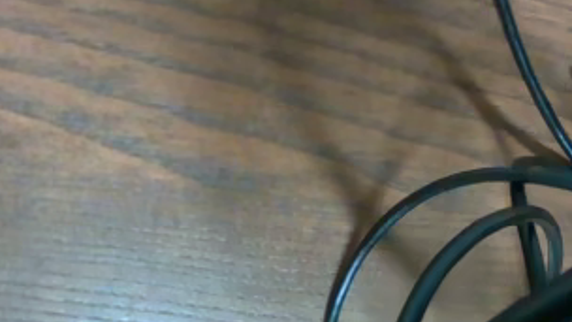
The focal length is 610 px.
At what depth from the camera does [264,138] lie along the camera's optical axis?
221 millimetres

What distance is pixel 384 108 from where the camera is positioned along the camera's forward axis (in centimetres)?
22.6

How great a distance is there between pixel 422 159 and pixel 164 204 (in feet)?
0.31

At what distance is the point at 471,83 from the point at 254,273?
0.11 m

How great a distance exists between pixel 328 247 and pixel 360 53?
0.07 m

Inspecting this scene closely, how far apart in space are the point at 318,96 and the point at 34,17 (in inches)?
3.85

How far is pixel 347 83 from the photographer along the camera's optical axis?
225 millimetres

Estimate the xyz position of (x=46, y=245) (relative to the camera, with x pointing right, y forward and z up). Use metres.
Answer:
(-0.079, 0.213, -0.029)

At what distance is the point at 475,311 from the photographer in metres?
0.23

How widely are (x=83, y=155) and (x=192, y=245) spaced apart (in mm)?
47

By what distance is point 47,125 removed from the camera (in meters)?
0.21

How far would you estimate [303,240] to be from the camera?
221 mm

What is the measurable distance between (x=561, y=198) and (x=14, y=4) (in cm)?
20.9

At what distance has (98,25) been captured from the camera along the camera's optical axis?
218 mm

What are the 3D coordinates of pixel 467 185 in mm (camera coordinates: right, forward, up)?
(70, 227, -9)

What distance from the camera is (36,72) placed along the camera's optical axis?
0.22 m

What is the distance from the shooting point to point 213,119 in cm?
22.0

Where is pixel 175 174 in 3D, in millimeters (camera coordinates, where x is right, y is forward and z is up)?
(-37, 218, -5)
